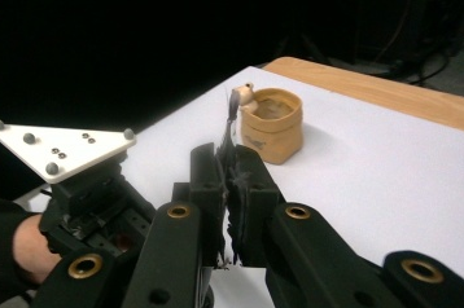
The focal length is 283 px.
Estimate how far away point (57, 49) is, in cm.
88.1
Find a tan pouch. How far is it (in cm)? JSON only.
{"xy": [272, 127], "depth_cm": 33.8}
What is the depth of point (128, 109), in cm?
110.7
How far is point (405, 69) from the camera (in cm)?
143.1
